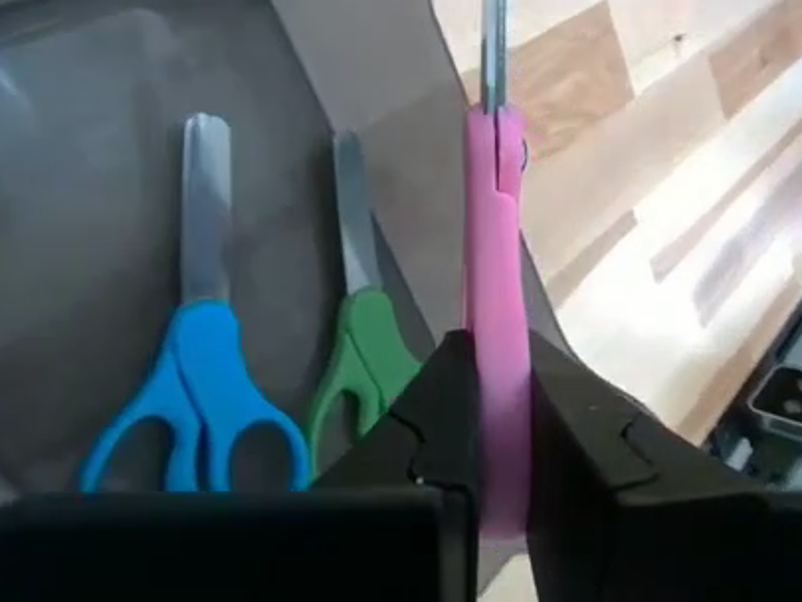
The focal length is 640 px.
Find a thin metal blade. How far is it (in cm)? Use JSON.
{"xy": [204, 163], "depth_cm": 17.0}
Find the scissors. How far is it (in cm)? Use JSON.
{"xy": [200, 395], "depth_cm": 16.7}
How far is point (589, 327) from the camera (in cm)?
28.4
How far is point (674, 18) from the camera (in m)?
0.32
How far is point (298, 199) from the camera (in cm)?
19.4
